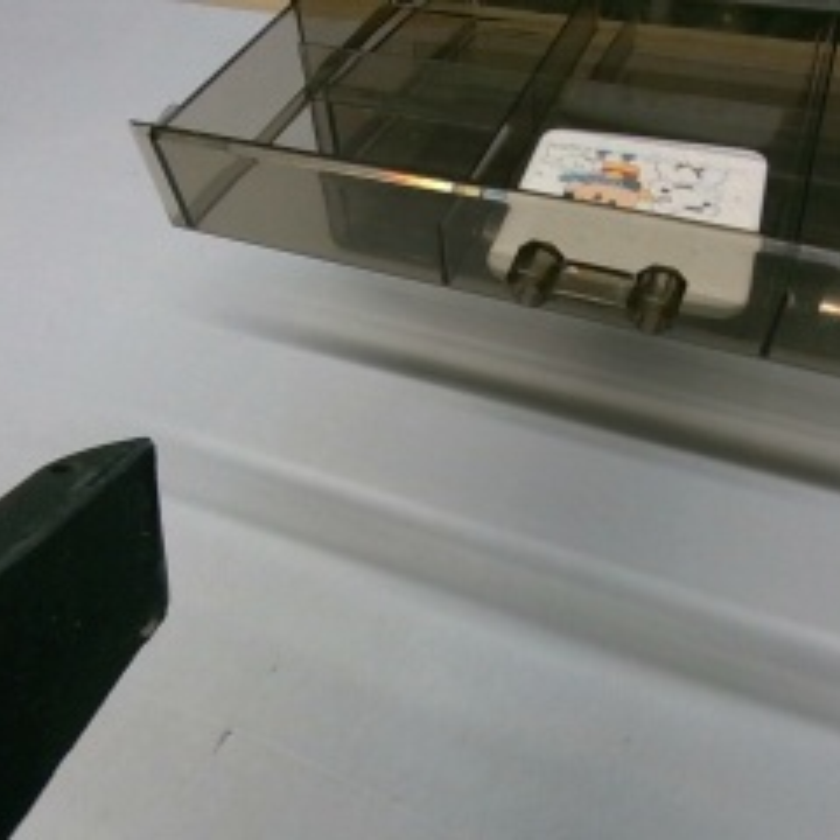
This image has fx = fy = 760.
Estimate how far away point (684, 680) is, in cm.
18.0
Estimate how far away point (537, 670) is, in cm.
18.3
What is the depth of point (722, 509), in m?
0.211
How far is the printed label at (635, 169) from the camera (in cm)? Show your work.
Physical span ≈ 5.8 cm
Endpoints: (532, 151), (763, 193)
Span in the image = √((763 - 532)² + (193 - 151)²) = 235 px
Distance = focal length · physical span / span in the image = 760 · 5.8 / 235 = 18.8 cm
